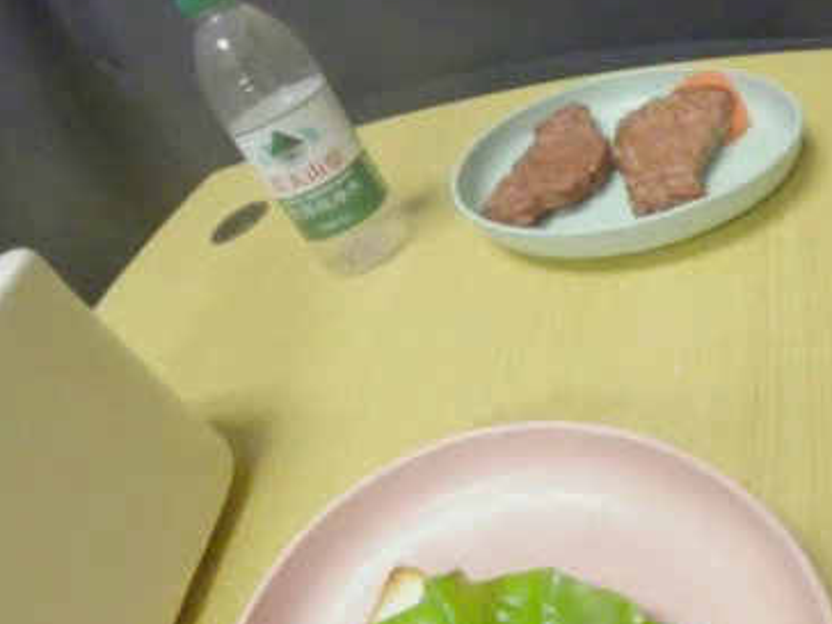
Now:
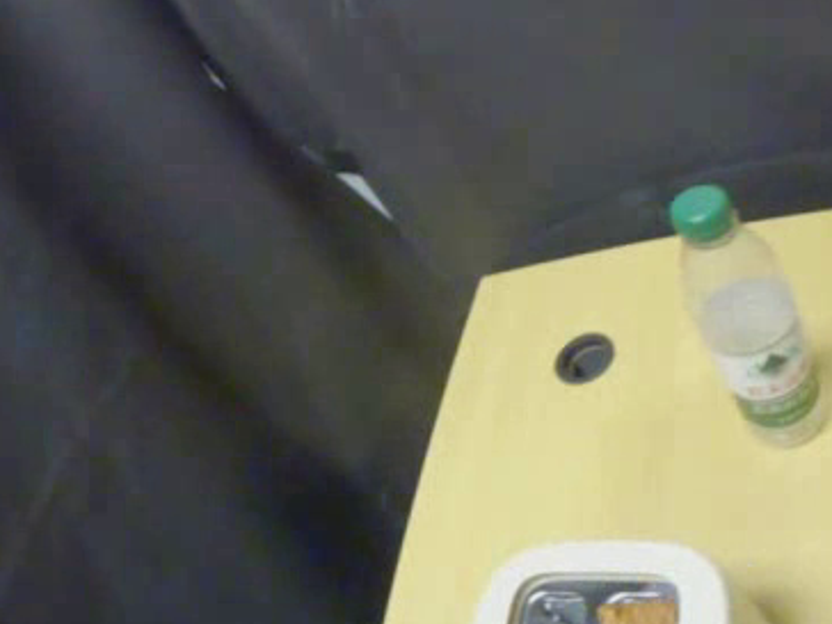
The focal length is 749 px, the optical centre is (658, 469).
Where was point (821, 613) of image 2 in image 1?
[296, 441]
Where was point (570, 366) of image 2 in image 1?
[224, 231]
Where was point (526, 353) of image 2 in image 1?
[200, 224]
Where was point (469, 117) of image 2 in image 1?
hidden
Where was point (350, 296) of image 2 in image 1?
[95, 188]
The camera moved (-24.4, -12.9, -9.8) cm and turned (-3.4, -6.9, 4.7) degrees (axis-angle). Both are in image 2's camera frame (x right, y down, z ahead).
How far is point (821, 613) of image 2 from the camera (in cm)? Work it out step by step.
In image 1: (296, 441)
Lens distortion: too large to triangulate
Depth: about 45.7 cm
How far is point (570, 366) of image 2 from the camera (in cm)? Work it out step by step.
In image 1: (224, 231)
Lens distortion: too large to triangulate
Depth: about 65.7 cm
